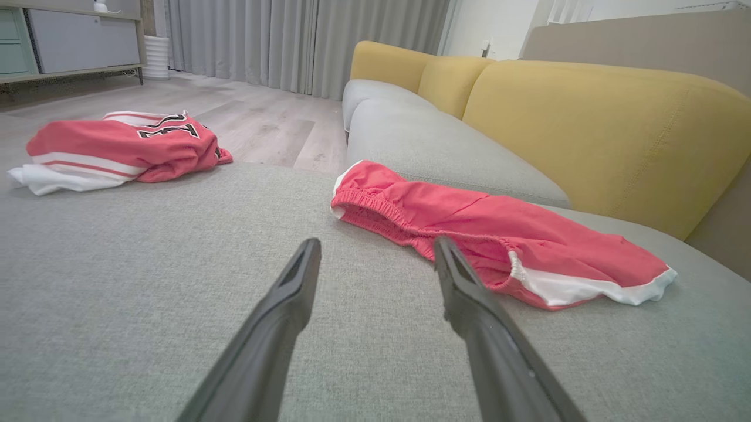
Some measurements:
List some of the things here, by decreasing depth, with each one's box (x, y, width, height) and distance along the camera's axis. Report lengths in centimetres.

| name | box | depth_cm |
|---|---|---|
| gray curtain | [312, 0, 137, 100] | 324.9 |
| gray curtain | [167, 0, 148, 92] | 320.9 |
| white ribbed pot | [143, 36, 27, 44] | 247.2 |
| gray cabinet | [29, 9, 111, 65] | 155.0 |
| yellow gray sofa | [343, 42, 408, 198] | 62.3 |
| red jersey | [9, 111, 223, 84] | 28.9 |
| yellow gray sofa | [0, 98, 751, 324] | 18.0 |

